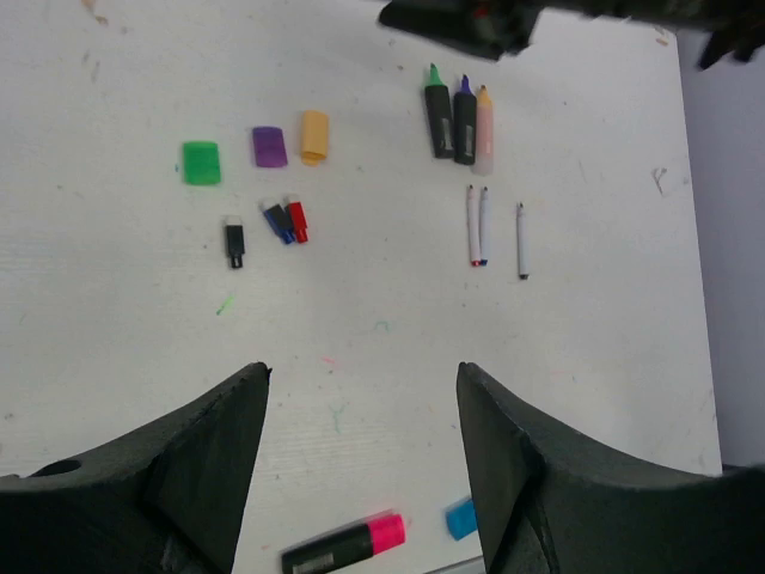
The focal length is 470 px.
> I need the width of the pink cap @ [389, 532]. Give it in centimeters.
3.0
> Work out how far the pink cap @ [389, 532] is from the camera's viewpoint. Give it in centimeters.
39.8
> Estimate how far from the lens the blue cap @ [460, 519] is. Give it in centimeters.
43.5
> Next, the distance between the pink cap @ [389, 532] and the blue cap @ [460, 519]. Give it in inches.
3.0
